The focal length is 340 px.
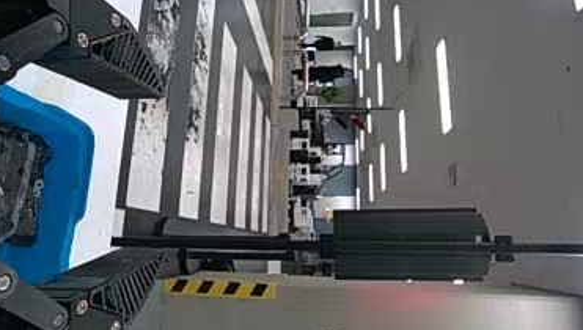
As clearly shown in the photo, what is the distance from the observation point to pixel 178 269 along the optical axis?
2.62m

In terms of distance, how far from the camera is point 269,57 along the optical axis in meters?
6.84

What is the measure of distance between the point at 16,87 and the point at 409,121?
6.77 meters

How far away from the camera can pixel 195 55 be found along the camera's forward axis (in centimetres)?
296.6

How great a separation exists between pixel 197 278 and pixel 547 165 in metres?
2.65

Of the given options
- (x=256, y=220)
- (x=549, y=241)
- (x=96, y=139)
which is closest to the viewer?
(x=96, y=139)

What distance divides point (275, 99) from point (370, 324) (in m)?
5.55

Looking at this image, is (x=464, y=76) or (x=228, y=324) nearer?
(x=228, y=324)

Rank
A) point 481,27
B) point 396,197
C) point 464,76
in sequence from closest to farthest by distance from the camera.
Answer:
point 481,27 → point 464,76 → point 396,197

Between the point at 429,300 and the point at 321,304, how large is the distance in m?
0.69

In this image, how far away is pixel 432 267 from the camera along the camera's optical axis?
1620mm

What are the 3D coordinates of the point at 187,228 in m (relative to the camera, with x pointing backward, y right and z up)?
(-2.813, -0.868, -0.532)

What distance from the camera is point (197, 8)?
118.02 inches

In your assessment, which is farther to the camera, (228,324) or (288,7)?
(288,7)

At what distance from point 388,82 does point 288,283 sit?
7.18 m

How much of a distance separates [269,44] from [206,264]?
5031 mm

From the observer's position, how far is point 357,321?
2.19 m

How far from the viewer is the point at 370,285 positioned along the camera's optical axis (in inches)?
92.47

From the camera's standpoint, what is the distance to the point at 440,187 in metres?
4.77

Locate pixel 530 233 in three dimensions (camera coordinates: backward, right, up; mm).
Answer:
(-2690, 1865, -536)

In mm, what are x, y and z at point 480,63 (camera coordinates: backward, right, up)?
(-3615, 1965, 1058)

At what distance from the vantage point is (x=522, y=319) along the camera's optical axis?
6.874ft

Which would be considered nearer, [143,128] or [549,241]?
[143,128]
